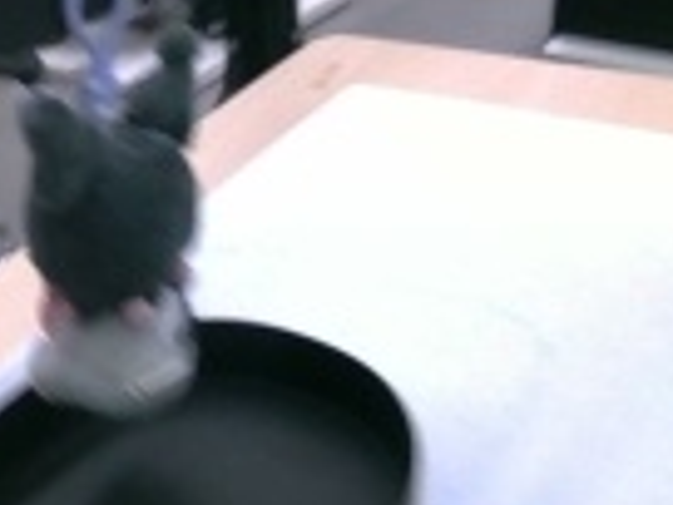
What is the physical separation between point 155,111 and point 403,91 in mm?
350

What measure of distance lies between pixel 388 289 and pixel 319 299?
32 millimetres

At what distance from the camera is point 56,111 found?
319 millimetres

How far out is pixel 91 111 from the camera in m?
0.334

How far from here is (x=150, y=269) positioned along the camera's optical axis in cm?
35.2

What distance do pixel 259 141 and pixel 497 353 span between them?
0.832ft

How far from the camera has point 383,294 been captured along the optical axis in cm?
50.8

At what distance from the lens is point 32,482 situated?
15.58 inches

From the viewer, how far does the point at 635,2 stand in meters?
2.230

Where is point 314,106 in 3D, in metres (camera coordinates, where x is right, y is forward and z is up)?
(-0.017, 0.713, 0.095)

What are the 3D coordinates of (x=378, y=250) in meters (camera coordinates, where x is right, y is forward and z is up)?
(0.018, 0.540, 0.001)

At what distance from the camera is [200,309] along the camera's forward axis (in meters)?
0.499

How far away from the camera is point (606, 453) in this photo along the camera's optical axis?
0.421m

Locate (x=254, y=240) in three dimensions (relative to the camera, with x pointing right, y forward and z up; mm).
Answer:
(-43, 548, 6)

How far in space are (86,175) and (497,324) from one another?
0.727 ft

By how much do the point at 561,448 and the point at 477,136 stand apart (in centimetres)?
25.5

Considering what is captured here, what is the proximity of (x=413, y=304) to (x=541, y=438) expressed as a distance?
9.6 cm

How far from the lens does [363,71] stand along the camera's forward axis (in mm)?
767
